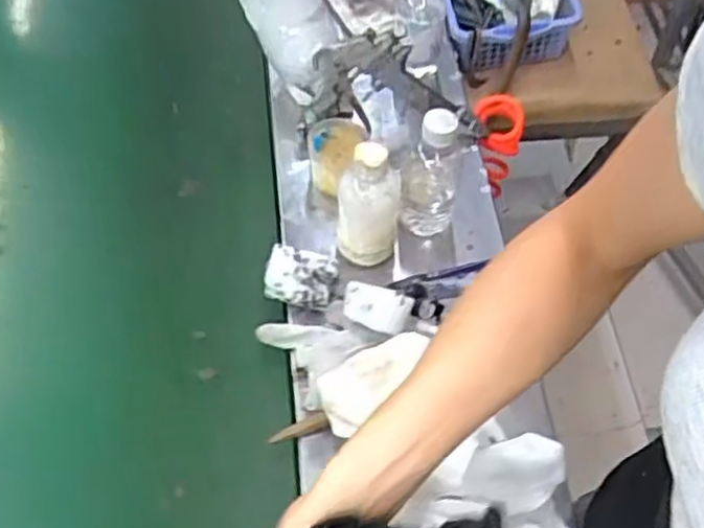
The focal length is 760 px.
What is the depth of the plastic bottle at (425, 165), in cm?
74.2
